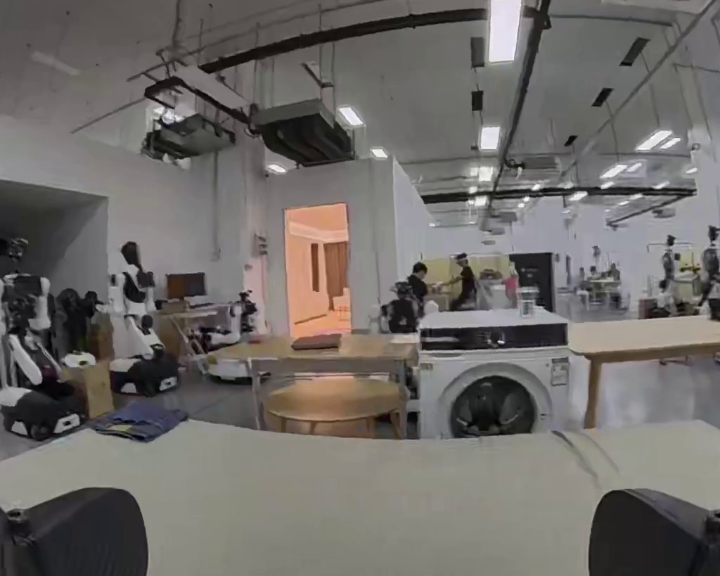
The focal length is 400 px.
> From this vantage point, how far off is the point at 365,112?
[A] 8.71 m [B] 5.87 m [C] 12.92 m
[A]
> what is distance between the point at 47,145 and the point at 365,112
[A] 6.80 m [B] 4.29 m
[A]
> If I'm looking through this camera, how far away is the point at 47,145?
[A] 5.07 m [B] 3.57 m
[B]
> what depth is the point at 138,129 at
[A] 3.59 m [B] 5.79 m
[B]
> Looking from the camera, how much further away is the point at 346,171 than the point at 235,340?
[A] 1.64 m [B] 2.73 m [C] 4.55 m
[B]
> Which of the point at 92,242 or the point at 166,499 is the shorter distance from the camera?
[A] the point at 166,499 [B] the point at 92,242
[A]
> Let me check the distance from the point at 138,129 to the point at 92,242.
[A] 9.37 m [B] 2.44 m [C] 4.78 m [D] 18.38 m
[B]
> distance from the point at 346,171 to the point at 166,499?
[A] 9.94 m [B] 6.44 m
[B]
